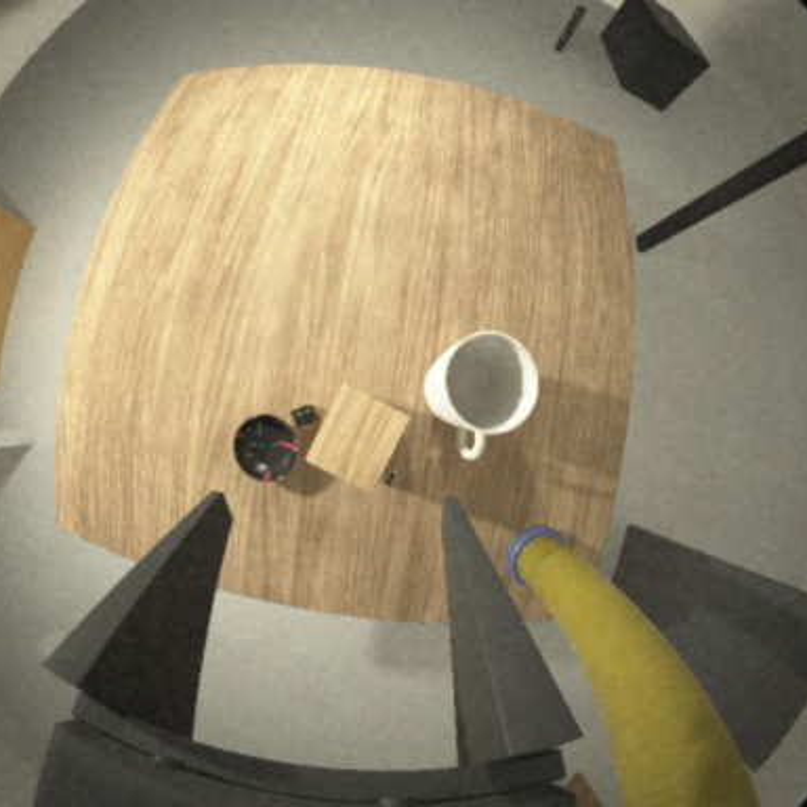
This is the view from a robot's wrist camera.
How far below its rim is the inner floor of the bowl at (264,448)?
2.1 centimeters
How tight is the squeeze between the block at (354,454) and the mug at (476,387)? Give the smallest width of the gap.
3.2 centimeters
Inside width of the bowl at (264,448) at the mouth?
7.7 centimeters
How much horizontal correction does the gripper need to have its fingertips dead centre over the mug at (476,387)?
13.9 centimeters
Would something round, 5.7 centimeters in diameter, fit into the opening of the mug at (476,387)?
Yes
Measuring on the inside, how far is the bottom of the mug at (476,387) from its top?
11.8 centimeters
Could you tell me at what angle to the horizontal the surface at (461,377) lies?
0 deg
